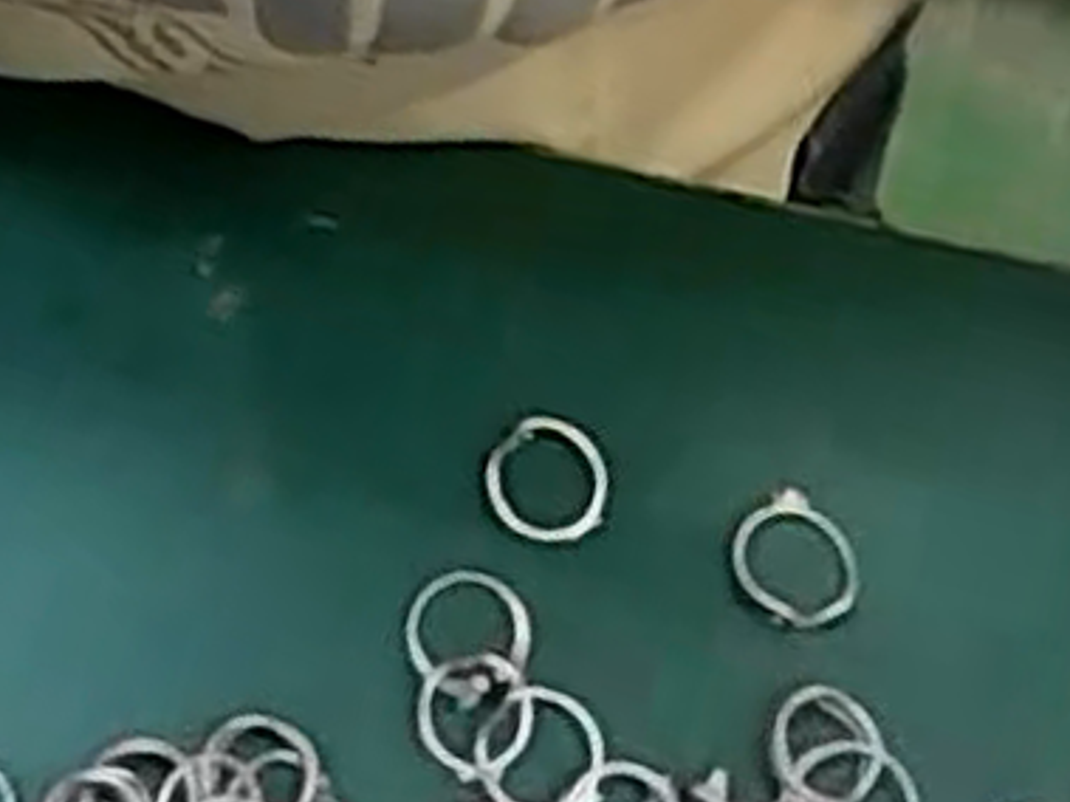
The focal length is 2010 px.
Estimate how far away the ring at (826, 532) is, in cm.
35.0
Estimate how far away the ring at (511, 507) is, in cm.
36.0
